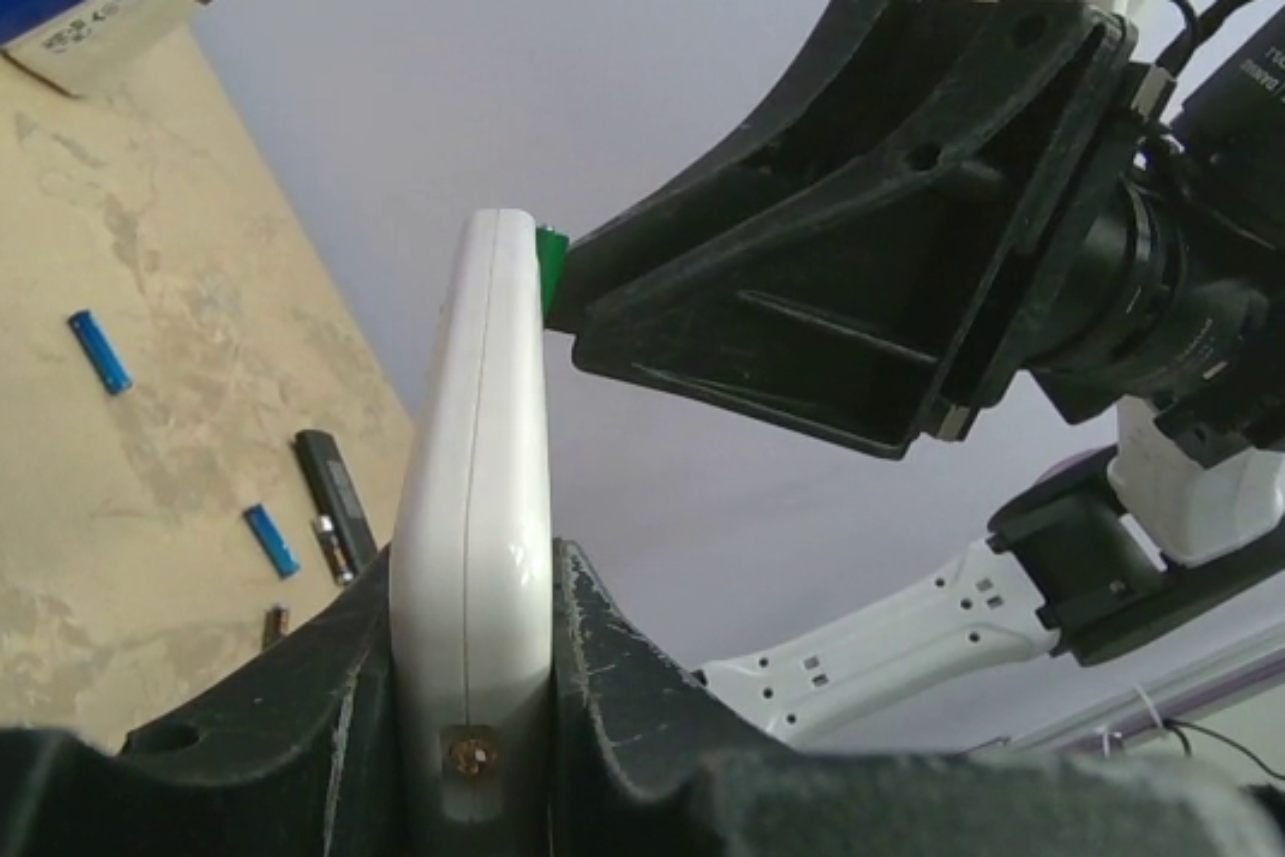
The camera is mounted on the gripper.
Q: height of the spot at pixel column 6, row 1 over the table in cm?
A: 15.6 cm
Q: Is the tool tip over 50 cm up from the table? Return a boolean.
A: False
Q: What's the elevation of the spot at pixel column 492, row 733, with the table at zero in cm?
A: 22.4 cm
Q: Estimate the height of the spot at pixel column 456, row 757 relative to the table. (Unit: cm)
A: 22.0 cm
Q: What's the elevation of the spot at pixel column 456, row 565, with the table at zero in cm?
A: 23.0 cm
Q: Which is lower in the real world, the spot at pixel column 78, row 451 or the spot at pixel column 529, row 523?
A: The spot at pixel column 78, row 451
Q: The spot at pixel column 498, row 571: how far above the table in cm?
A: 23.3 cm
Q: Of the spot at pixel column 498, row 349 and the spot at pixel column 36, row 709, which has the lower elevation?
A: The spot at pixel column 36, row 709
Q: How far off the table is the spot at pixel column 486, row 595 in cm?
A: 23.2 cm
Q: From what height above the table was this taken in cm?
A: 26.2 cm
